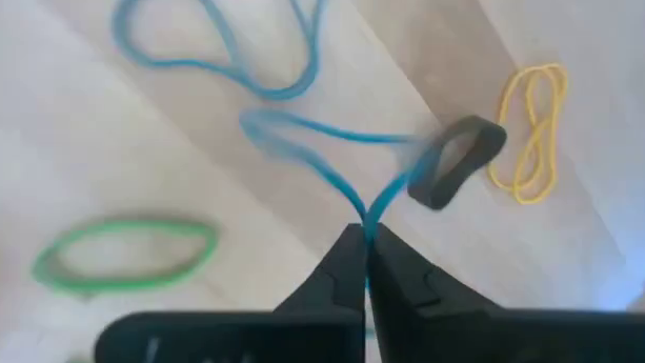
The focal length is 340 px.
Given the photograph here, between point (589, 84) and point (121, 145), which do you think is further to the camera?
point (589, 84)

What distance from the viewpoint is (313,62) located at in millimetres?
152

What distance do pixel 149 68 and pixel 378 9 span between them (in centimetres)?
10.1

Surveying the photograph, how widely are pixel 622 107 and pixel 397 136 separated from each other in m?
0.14

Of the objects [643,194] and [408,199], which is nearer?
[408,199]

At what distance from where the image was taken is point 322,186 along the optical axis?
170mm

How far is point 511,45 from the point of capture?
0.17 meters

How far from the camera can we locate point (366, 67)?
0.516 feet

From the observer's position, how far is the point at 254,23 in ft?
0.47

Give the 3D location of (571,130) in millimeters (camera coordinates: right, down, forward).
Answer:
(139, -28, 189)

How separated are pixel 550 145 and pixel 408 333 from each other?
0.579 ft

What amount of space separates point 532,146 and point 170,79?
18.6 centimetres

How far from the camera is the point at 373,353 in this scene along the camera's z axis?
20.7cm

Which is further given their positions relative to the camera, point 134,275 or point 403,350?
point 134,275

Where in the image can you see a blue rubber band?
[291,132]

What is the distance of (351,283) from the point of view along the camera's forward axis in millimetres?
68

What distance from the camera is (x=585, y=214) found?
20.9 centimetres

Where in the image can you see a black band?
(458, 161)

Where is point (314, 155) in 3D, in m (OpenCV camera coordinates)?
(-0.004, -0.013, 0.165)
